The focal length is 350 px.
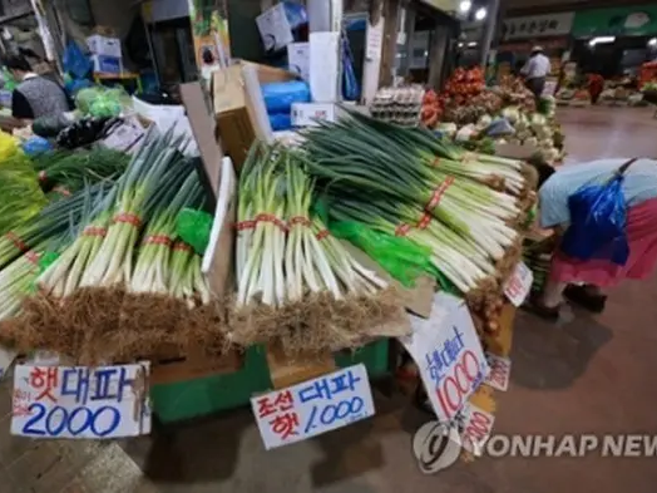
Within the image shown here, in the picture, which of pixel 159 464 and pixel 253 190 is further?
pixel 159 464

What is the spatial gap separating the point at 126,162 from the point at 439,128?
3785 mm

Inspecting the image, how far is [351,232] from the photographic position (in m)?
1.26

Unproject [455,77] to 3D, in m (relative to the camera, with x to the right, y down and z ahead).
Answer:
(1.98, -2.67, 5.69)

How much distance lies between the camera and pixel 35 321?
33.3 inches

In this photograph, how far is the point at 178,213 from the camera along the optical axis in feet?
3.74

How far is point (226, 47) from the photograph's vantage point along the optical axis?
4.55 metres

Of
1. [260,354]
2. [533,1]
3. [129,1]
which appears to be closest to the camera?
[260,354]

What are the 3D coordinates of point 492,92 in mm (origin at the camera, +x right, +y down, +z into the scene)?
(2356, -2245, 5294)

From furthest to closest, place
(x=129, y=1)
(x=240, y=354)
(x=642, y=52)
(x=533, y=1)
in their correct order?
1. (x=642, y=52)
2. (x=533, y=1)
3. (x=129, y=1)
4. (x=240, y=354)

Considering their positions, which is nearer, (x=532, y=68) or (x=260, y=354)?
(x=260, y=354)

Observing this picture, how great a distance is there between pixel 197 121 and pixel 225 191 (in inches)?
12.8

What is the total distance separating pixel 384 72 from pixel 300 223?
4.92m

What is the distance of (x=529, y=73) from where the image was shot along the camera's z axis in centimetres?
909

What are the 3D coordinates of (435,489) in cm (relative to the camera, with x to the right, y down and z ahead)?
(46, 107, 158)

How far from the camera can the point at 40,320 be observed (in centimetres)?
84

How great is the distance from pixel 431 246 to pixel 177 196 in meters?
0.92

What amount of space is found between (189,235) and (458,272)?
2.85 feet

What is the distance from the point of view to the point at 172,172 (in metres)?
1.35

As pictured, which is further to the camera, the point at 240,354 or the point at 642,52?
the point at 642,52

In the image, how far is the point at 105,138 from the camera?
2.31 m

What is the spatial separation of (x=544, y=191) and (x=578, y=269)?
0.53 meters

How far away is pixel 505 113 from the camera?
4.87 metres
